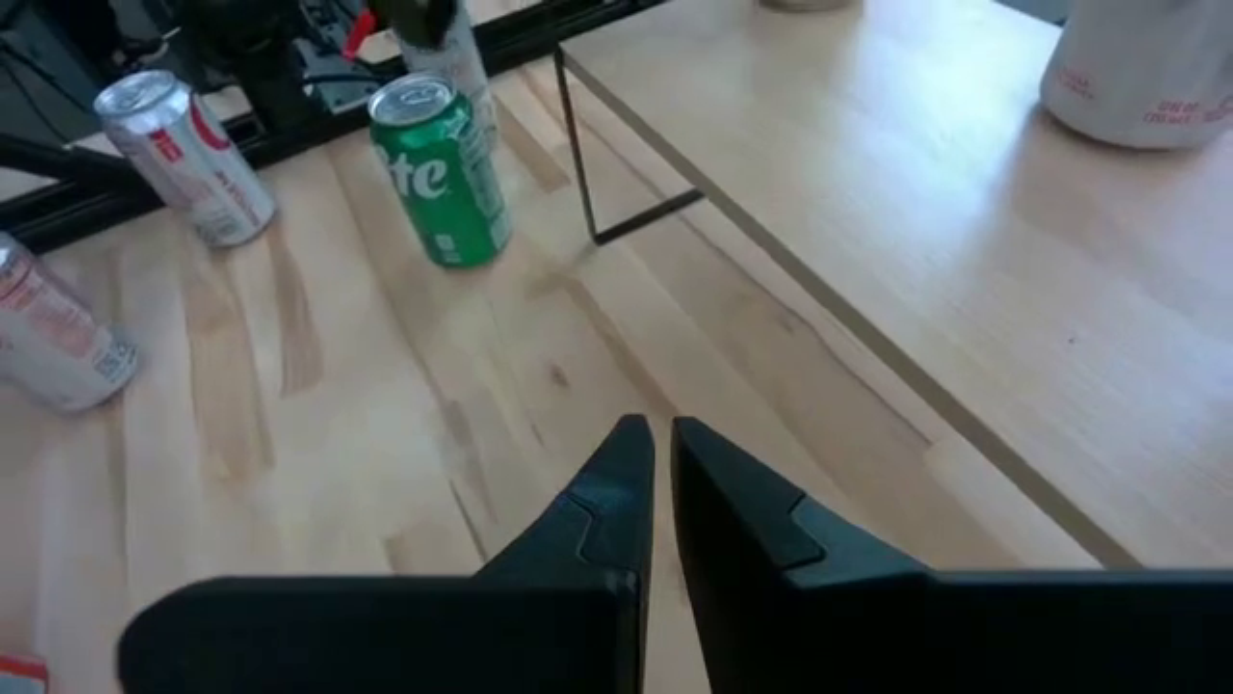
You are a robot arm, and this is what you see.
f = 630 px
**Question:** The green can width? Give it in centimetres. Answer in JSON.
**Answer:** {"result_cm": 6.3}

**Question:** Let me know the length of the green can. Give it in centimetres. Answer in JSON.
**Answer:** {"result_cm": 12.6}

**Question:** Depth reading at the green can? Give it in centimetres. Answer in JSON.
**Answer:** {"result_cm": 36.5}

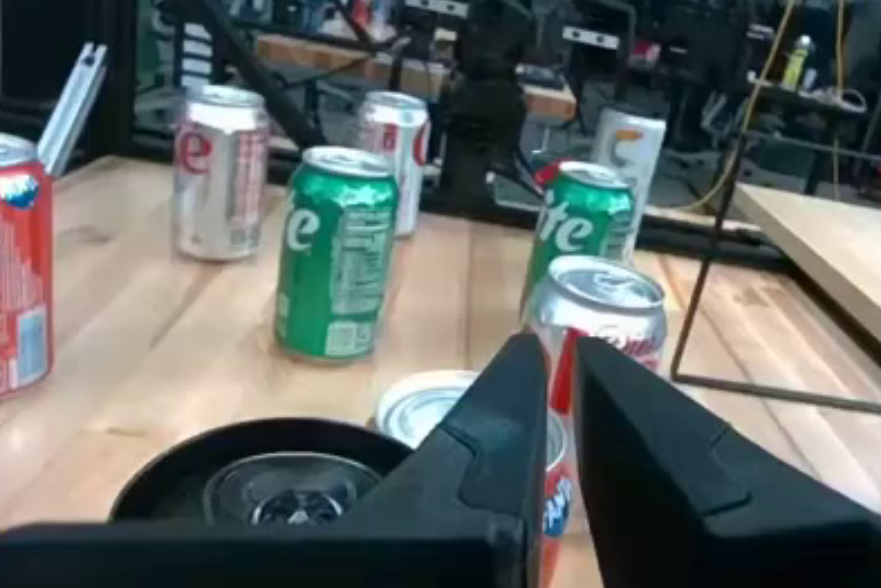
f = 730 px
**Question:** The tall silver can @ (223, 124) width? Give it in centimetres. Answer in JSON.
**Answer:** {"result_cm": 6.2}

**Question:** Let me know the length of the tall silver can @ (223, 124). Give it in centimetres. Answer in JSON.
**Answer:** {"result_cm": 12.6}

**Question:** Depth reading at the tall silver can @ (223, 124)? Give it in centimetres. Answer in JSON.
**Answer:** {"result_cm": 51.2}

